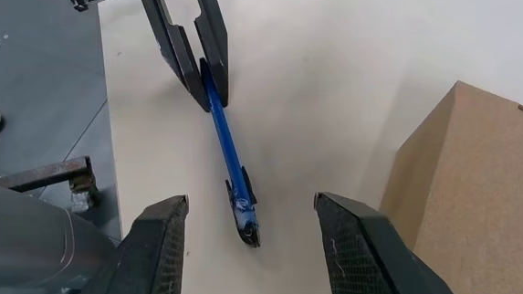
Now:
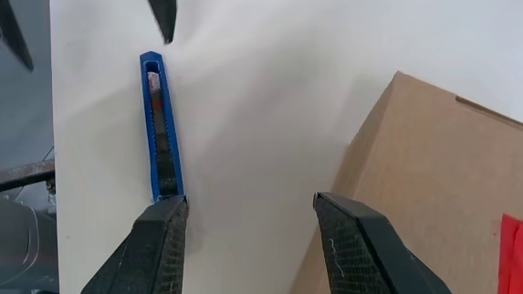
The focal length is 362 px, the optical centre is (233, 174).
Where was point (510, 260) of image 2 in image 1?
out of view
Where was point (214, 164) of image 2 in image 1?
[268, 170]
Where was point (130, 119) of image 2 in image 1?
[183, 125]
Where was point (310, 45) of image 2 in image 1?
[354, 50]
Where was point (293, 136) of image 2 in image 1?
[343, 142]
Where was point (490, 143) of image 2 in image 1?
out of view
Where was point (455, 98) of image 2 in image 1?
[518, 107]
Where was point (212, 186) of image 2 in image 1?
[267, 192]
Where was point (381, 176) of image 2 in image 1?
[450, 186]
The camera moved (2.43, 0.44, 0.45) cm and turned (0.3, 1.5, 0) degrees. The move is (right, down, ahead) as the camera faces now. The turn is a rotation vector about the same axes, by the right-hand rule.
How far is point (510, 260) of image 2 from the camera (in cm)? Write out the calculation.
Match in image 1: out of view, so can't triangulate
Depth by eye ≈ 11.7 cm
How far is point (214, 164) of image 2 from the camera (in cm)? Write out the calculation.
Match in image 1: (268, 170)
Lens distortion: small
Corrected for the turn = (268, 170) rotated by (-0.3, -1.5, 0) degrees = (258, 172)
Disparity in x = 258 - 214 = 44 px
Pixels from centre = 258 - 233 = 25 px
Depth = (focal length × move right - pixels from centre × move ahead) / disparity = (362 × 2.43 - 25 × 0.45) / 44 = (879.66 - 11.25) / 44 = 868.41 / 44 = 19.7 cm
